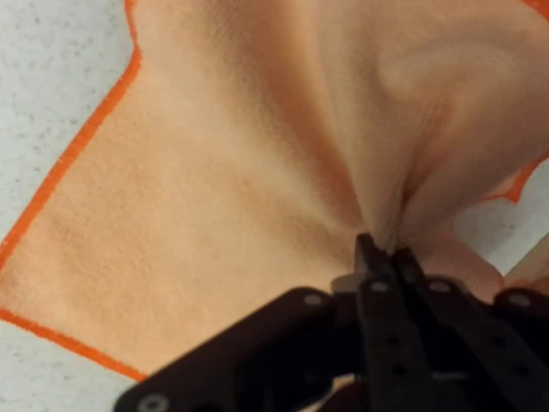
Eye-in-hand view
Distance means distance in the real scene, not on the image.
* **distance from the spot at (399, 296) to the spot at (224, 304):** 121 mm.
* **the spot at (224, 304) distance to camera:** 226 mm.
* **camera range to the spot at (17, 222):** 216 mm.
